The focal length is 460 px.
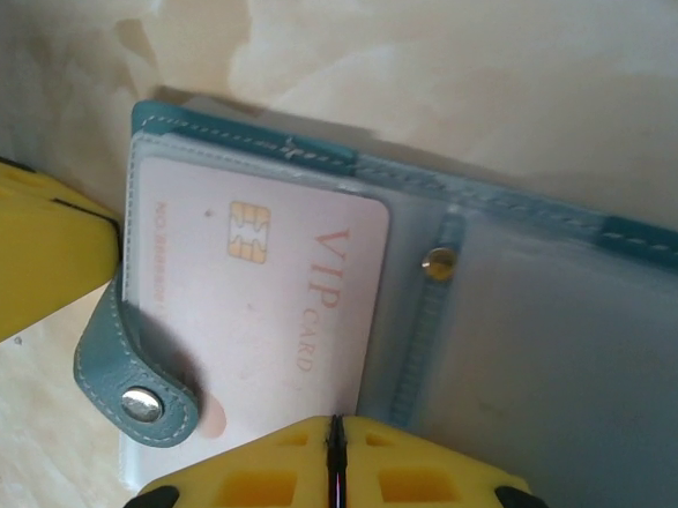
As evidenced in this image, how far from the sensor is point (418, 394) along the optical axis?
0.088m

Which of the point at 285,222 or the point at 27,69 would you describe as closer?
the point at 285,222

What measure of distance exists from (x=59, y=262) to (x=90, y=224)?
0.011 m

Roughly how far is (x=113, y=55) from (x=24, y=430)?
0.500 ft

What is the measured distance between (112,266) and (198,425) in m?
0.046

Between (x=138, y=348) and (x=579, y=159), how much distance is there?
0.319 ft

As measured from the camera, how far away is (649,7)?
0.214 feet

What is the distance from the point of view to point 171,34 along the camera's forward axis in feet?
0.340

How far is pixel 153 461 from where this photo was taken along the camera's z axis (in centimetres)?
11.7

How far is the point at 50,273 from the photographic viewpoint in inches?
3.96

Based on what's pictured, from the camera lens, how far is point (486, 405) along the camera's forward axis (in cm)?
8.4

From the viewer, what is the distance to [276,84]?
0.094 metres

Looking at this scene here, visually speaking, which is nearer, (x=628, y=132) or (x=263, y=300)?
(x=628, y=132)

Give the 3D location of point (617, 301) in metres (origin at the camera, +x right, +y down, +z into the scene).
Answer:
(0.044, 0.008, 0.071)

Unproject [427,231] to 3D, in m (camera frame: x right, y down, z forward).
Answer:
(0.016, -0.004, 0.080)

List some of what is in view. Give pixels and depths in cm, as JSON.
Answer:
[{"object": "snap", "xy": [142, 405], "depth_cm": 10.3}, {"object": "pale credit card", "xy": [278, 274], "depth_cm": 8.9}]

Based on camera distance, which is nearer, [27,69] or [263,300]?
[263,300]

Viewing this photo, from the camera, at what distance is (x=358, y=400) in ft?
0.298
